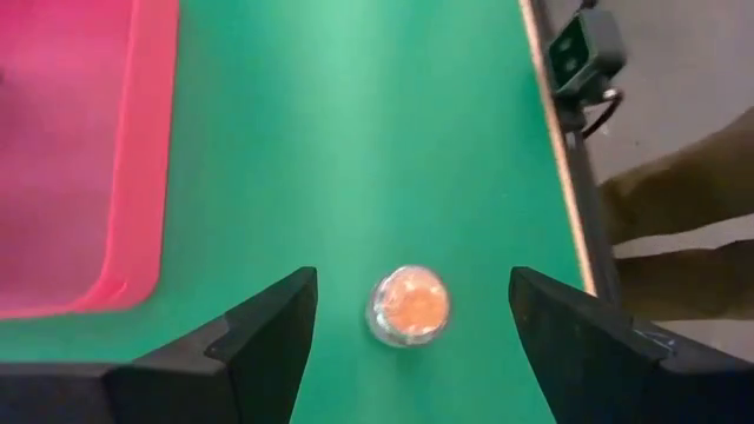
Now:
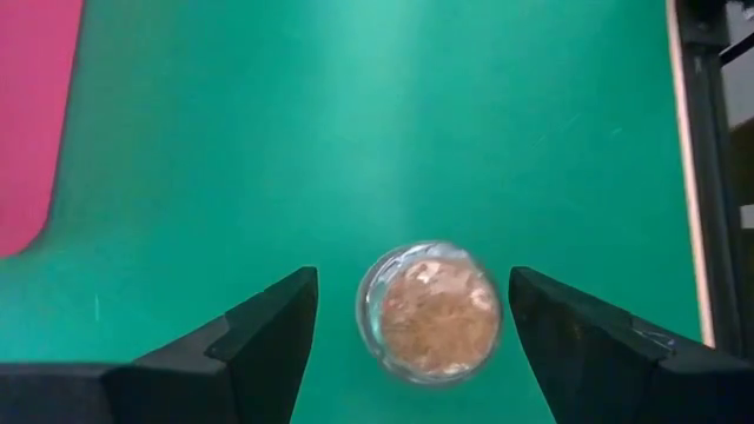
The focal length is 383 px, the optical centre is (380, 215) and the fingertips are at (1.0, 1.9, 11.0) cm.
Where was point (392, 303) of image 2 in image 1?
[389, 298]
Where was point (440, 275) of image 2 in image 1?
[414, 281]
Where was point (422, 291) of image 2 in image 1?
[405, 291]
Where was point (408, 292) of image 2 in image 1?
[397, 293]
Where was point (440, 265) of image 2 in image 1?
[413, 276]
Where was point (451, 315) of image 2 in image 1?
[422, 301]
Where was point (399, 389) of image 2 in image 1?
[397, 365]
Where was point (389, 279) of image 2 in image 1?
[385, 288]
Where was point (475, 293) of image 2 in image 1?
[433, 288]
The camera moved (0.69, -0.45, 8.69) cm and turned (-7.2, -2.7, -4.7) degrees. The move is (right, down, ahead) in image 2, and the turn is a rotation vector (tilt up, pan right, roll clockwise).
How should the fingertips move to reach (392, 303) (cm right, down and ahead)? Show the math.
In image 1: (389, 298)
Lens distortion: small
Without the rotation = (389, 298) rotated by (7.2, 2.7, 4.7) degrees = (402, 250)
Parallax in y = 250 - 303 = -53 px
Pixels from centre = 250 - 215 = 35 px
Depth = (focal length × move down - pixels from centre × move ahead) / parallax = (383 × (-0.45) - 35 × 8.69) / (-53) = (-172.35 - 304.15) / (-53) = -476.5 / (-53) = 9.0 cm
Right of the camera = (x - centre x) × depth / focal length = (392 - 380) × 9.0 / 383 = 0.3 cm
Down from the camera = (y - centre y) × depth / focal length = (303 - 215) × 9.0 / 383 = 2.1 cm
From the fingertips = (right, down, depth) - fingertips = (0.3, 2.1, 9.0) - (1.0, 1.9, 11.0) = (-0.7, 0.2, -2.0) cm
Between the fingers? yes
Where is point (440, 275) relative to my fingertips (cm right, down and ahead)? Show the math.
In image 1: (414, 281)
Lens distortion: small
Without the rotation = (414, 281) rotated by (7.2, 2.7, 4.7) degrees = (428, 236)
Parallax in y = 236 - 275 = -39 px
Pixels from centre = 236 - 215 = 21 px
Depth = (focal length × move down - pixels from centre × move ahead) / parallax = (383 × (-0.45) - 21 × 8.69) / (-39) = (-172.35 - 182.49) / (-39) = -354.84 / (-39) = 9.1 cm
Right of the camera = (x - centre x) × depth / focal length = (440 - 380) × 9.1 / 383 = 1.4 cm
Down from the camera = (y - centre y) × depth / focal length = (275 - 215) × 9.1 / 383 = 1.4 cm
From the fingertips = (right, down, depth) - fingertips = (1.4, 1.4, 9.1) - (1.0, 1.9, 11.0) = (0.4, -0.5, -1.9) cm
Between the fingers? maybe
